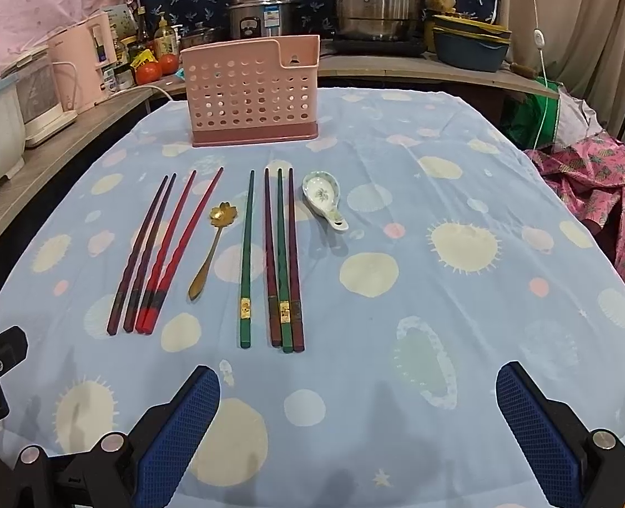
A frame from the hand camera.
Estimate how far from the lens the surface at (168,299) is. Approximately 26.3cm.
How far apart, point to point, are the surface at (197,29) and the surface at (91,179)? Approximately 99.4cm.
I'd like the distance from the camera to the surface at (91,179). Approximately 44.4cm.
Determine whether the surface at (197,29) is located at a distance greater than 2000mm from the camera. Nope.
